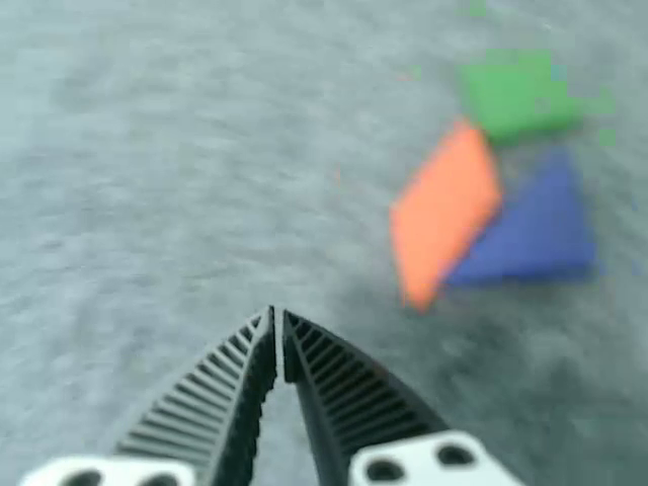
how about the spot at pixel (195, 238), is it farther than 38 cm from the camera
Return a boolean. False
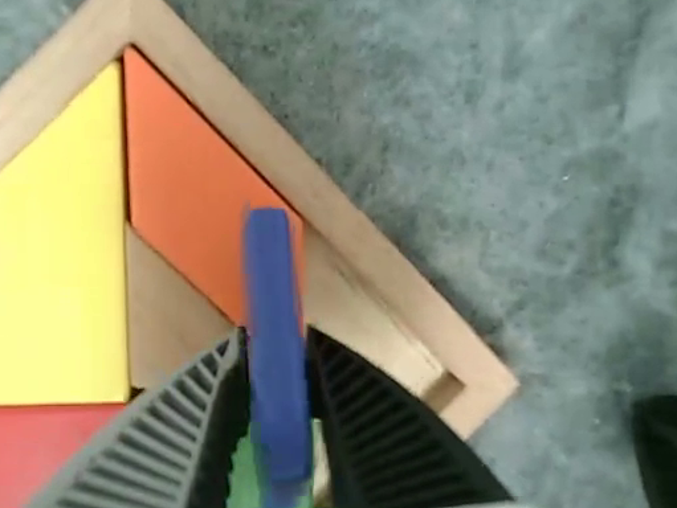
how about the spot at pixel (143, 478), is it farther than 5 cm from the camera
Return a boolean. True
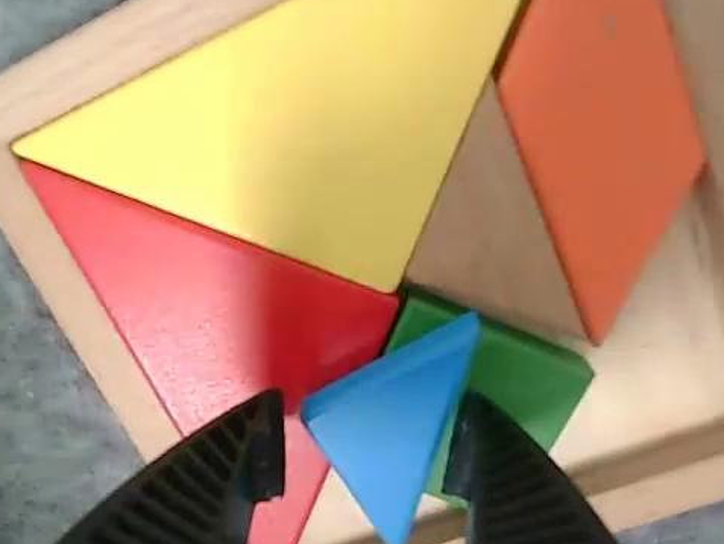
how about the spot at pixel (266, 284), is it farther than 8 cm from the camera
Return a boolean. True
